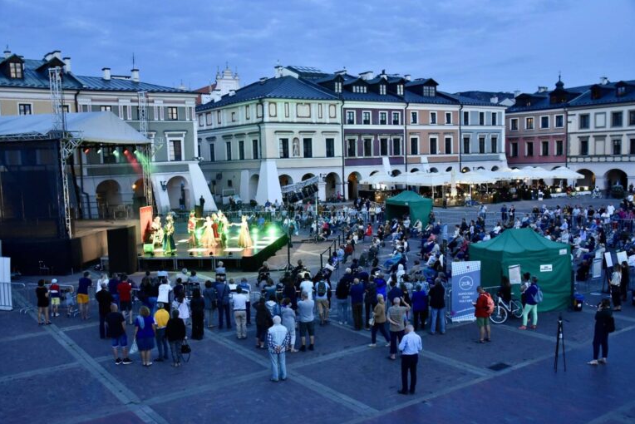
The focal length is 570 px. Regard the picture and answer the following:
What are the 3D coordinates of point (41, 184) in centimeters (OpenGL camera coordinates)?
(-1108, 108, -2288)

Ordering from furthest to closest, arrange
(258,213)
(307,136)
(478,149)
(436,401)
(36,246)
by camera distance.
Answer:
1. (478,149)
2. (307,136)
3. (258,213)
4. (36,246)
5. (436,401)

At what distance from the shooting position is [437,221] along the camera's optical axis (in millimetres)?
34906

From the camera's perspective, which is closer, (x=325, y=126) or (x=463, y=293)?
(x=463, y=293)

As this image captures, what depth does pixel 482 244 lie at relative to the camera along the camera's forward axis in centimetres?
1701

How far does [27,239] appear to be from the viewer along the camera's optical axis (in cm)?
2294

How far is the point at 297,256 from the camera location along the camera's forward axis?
2647 centimetres

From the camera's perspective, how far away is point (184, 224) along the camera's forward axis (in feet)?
126

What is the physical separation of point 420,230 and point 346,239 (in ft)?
13.6

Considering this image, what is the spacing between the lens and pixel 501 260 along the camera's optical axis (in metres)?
15.8

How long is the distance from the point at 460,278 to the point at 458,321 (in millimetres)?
1155

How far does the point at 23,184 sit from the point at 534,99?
56.4 metres

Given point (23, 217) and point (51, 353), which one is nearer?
point (51, 353)

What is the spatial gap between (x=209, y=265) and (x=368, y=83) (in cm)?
3618

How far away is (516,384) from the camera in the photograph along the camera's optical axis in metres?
10.9

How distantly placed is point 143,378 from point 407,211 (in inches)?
911

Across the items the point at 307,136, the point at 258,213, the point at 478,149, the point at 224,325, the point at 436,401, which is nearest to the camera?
the point at 436,401

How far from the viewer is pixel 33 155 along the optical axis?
22.8 metres

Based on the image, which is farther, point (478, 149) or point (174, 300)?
point (478, 149)

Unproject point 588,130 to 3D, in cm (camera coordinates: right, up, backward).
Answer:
(2779, 830, -5844)

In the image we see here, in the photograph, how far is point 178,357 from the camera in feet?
40.7

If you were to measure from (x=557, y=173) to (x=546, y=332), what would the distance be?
37006mm

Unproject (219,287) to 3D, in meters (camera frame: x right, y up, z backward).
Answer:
(-2.62, -2.00, -15.19)
